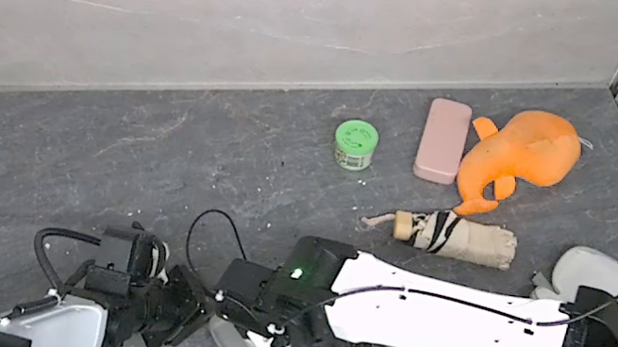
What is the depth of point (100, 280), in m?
0.756
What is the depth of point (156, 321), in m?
0.813
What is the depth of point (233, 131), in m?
1.180
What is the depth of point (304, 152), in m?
1.147
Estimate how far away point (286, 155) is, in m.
1.144
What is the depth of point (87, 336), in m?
0.666
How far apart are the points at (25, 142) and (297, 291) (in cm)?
73.9
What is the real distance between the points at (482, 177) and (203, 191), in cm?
43.7
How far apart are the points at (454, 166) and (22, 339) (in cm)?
75.5
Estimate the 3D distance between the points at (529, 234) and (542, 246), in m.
0.025
